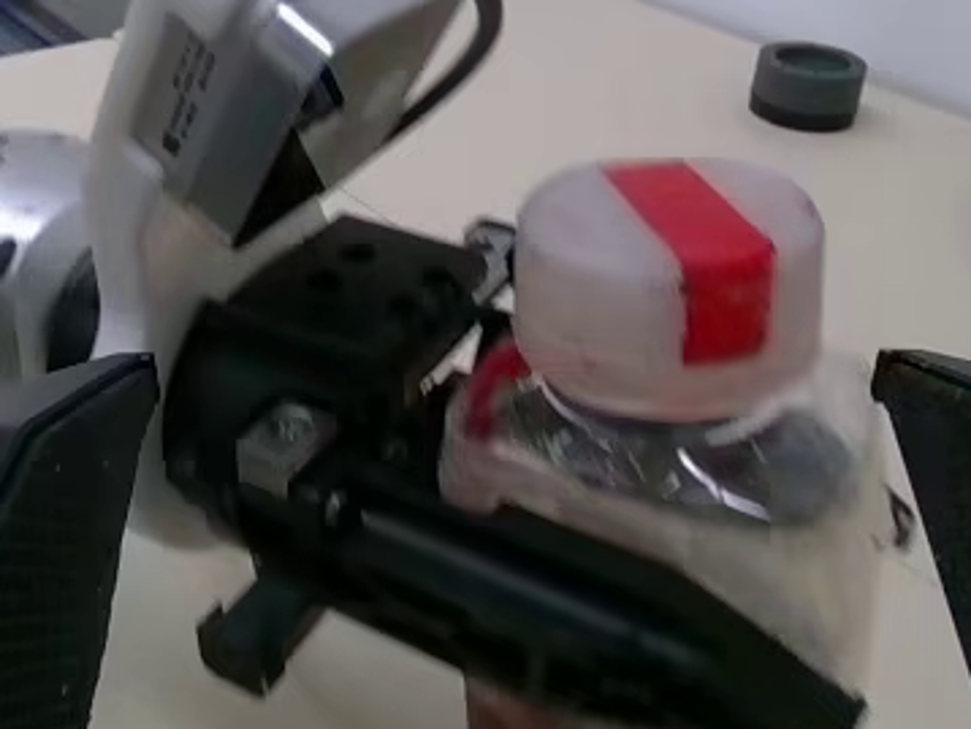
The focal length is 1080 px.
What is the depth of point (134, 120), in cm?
14.7
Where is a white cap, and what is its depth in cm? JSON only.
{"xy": [668, 275], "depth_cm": 11.6}
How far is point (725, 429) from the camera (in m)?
0.128
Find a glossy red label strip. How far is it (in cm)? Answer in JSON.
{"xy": [728, 258], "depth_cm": 11.6}
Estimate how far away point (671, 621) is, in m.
0.126
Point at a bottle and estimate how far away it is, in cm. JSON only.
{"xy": [668, 410], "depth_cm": 12.5}
